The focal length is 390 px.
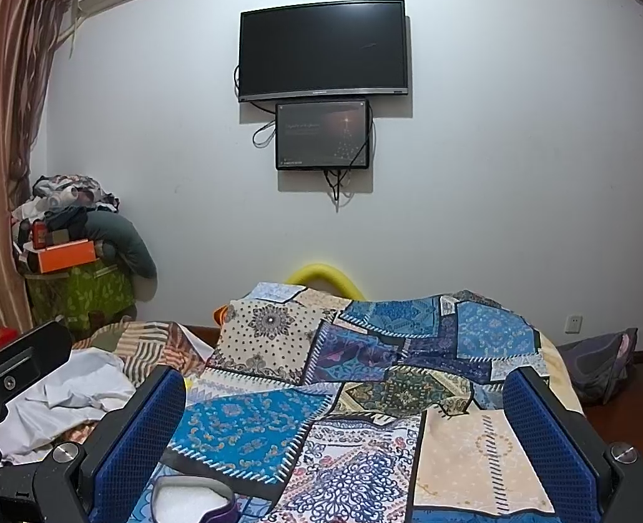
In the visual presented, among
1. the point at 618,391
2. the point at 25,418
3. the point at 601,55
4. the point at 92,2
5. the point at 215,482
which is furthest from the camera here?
the point at 92,2

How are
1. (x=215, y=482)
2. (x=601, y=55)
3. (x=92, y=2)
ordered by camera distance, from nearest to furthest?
(x=215, y=482) < (x=601, y=55) < (x=92, y=2)

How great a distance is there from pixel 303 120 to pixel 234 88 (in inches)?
15.74

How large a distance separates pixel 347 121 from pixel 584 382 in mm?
1528

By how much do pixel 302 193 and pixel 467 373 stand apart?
1154mm

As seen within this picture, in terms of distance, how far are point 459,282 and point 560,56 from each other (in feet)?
3.878

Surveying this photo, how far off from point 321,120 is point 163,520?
1.483m

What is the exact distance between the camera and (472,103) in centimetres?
146.2

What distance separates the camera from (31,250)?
1445 mm

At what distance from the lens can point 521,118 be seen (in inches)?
56.52

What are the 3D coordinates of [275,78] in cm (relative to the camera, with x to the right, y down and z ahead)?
(-20.2, -78.1, 151.4)

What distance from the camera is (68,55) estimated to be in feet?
5.659

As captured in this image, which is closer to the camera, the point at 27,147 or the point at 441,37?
the point at 441,37

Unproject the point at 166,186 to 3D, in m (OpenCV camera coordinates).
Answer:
(-0.768, -0.370, 1.783)

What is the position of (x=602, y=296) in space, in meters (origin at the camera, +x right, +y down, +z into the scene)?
(1.387, 0.172, 1.535)

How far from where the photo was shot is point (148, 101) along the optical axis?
1.706 m

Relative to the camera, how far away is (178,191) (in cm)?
177.9

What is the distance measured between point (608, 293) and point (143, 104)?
2537 millimetres

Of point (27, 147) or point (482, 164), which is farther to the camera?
point (27, 147)

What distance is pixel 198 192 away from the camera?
1762mm

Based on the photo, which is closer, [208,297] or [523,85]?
[523,85]

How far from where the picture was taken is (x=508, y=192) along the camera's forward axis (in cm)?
152.0

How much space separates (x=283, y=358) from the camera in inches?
31.83
